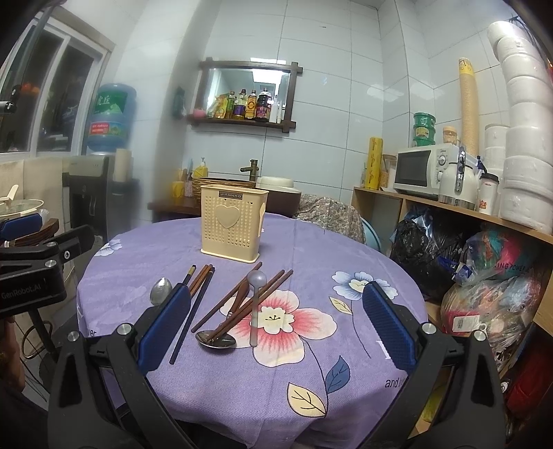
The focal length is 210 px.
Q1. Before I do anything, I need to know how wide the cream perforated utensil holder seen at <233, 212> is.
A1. 0.136 meters, roughly.

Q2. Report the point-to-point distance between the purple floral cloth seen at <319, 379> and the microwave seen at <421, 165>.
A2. About 1.062 meters.

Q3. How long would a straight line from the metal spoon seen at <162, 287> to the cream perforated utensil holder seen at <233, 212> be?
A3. About 0.217 meters.

